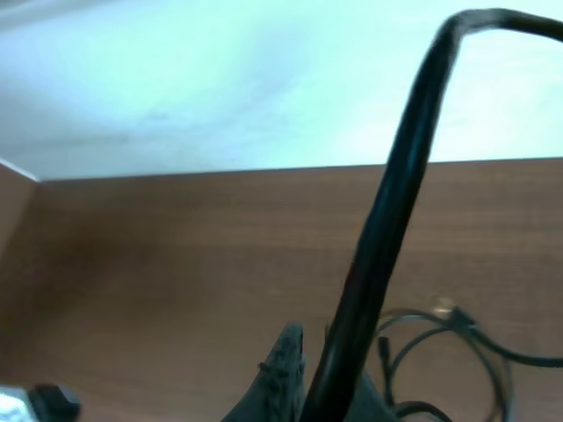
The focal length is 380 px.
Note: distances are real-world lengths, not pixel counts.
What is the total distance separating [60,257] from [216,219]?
0.364m

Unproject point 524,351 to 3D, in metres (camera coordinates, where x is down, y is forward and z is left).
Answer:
(0.169, 0.431, -0.292)

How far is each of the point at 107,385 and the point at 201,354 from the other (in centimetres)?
17.5

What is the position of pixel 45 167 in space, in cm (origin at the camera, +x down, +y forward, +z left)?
(-10.2, 92.5, 54.4)

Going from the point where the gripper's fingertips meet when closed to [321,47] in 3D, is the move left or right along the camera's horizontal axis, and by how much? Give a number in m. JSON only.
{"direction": "right", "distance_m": 0.039}

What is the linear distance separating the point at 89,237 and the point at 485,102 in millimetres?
763

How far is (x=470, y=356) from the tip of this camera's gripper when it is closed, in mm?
448

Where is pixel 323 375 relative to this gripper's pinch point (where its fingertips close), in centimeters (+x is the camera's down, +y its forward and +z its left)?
(-0.5, -2.8, 0.1)

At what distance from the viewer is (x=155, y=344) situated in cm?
63.8

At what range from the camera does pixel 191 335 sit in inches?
24.35

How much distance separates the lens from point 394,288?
1.722 ft

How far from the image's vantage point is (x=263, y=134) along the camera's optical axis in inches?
24.27

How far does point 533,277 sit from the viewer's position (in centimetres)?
46.1

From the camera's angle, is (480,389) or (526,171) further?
(526,171)

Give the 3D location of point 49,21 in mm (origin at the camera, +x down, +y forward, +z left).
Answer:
(-236, 495, 287)

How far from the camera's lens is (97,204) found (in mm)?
851

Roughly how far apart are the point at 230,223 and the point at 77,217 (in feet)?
1.265

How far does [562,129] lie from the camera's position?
458mm

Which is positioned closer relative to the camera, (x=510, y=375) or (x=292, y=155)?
(x=510, y=375)

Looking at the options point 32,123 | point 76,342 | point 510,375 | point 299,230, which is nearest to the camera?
point 510,375

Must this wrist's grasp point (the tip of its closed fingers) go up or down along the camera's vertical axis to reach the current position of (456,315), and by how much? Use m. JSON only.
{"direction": "down", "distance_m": 0.103}

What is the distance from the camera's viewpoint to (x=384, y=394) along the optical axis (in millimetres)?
473

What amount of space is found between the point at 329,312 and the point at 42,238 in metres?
0.674

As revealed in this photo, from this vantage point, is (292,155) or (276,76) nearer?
(276,76)

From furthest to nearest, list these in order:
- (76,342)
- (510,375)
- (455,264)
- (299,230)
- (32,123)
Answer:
1. (32,123)
2. (76,342)
3. (299,230)
4. (455,264)
5. (510,375)

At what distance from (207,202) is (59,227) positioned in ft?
1.214

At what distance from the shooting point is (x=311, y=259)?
0.596m
